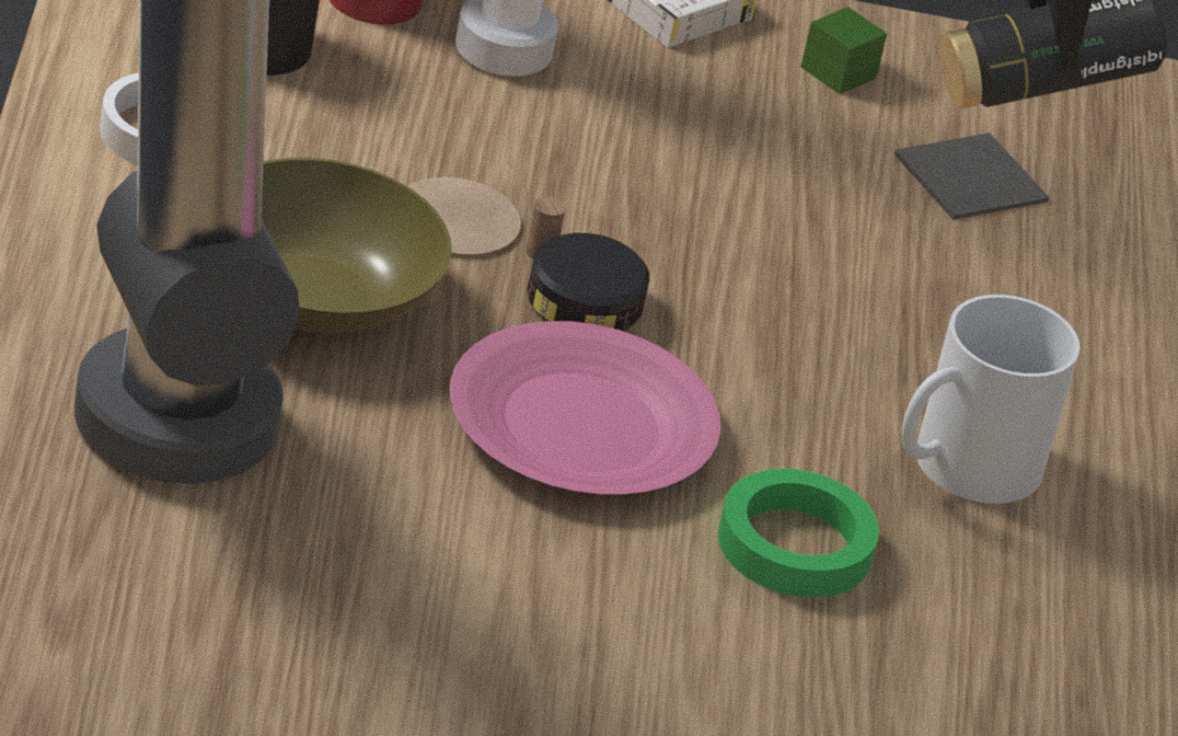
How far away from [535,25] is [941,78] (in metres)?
0.336

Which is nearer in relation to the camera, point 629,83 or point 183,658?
point 183,658

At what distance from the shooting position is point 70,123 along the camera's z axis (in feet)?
11.231

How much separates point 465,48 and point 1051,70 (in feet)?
1.735

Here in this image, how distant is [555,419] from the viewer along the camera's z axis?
3235mm

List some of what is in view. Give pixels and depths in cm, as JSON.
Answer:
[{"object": "plate", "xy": [585, 408], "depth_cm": 325.1}]

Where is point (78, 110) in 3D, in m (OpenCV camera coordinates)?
(-0.377, -0.190, 3.438)

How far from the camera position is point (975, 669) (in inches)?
122.20

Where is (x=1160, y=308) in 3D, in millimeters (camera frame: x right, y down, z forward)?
(426, -44, 3470)

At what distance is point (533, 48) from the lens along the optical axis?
3.553m

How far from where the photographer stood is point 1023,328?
3263 mm

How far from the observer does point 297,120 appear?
3.475 meters

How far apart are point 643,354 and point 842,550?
0.788 ft

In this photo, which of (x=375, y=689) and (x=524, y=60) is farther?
(x=524, y=60)

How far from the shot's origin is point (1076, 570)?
3205mm

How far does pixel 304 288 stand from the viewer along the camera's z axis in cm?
330.5

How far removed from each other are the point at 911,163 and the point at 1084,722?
24.56 inches

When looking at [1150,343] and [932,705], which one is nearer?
[932,705]
